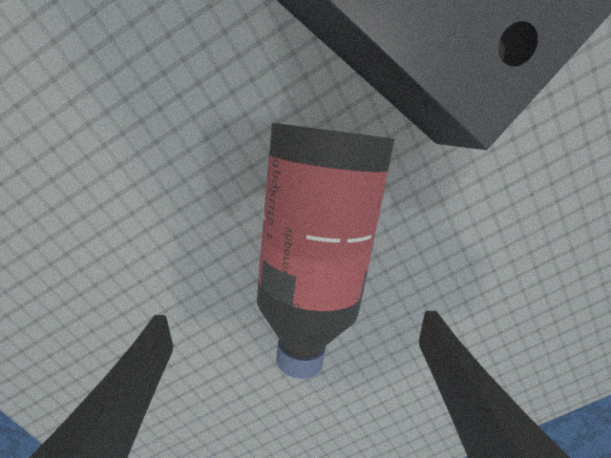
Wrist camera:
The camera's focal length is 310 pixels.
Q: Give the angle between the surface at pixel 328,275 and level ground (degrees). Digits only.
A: 8
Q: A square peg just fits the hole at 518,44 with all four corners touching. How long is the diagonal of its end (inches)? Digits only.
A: 0.6
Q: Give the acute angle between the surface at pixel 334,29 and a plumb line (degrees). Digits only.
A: 0
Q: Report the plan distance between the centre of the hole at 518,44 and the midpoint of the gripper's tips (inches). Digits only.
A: 5.4
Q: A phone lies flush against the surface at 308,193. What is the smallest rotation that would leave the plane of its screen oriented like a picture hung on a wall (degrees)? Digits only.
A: 70
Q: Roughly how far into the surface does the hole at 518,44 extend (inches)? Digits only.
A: 0.8
